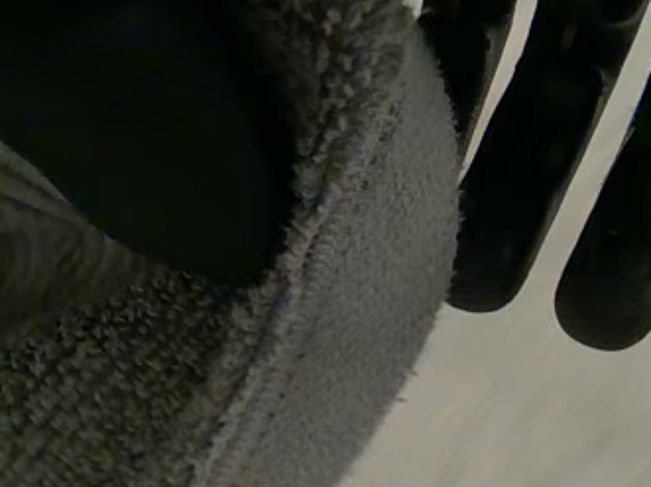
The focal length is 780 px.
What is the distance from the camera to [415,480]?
51.0 cm

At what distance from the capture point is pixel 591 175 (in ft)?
1.801

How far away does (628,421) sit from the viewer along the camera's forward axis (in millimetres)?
506

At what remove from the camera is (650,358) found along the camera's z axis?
513 millimetres
